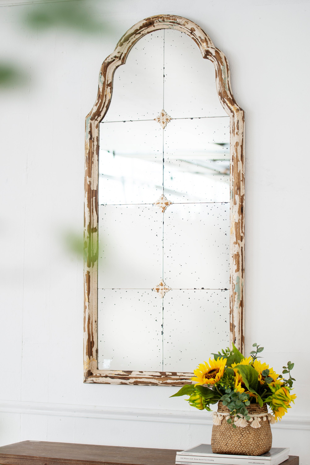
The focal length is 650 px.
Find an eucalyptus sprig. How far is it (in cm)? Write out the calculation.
Location: (235, 404)
Edge pixels: (229, 388), (235, 427)
Span in the image = √((235 − 229)² + (427 − 388)²) = 39 px
Physical span ≈ 11.3 cm
Distance = focal length × physical span / span in the image = 650 × 11.3 / 39 = 188.3 cm
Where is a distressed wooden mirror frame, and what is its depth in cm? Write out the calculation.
Location: (92, 199)
Edge pixels: (145, 383), (178, 17)
Span in the image = √((178 − 145)² + (383 − 17)²) = 367 px
Physical span ≈ 134.4 cm
Distance = focal length × physical span / span in the image = 650 × 134.4 / 367 = 238.0 cm
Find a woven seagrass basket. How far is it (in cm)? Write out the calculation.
Location: (241, 435)
Edge pixels: (211, 438), (270, 431)
Span in the image = √((270 − 211)² + (438 − 431)²) = 59 px
Physical span ≈ 17.5 cm
Distance = focal length × physical span / span in the image = 650 × 17.5 / 59 = 192.8 cm
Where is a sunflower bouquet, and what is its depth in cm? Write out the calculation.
Location: (240, 387)
Edge pixels: (171, 396), (295, 394)
Span in the image = √((295 − 171)² + (396 − 394)²) = 124 px
Physical span ≈ 36.0 cm
Distance = focal length × physical span / span in the image = 650 × 36.0 / 124 = 188.7 cm
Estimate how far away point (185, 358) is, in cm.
233.7
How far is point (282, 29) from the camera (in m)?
2.386
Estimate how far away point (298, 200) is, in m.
2.335
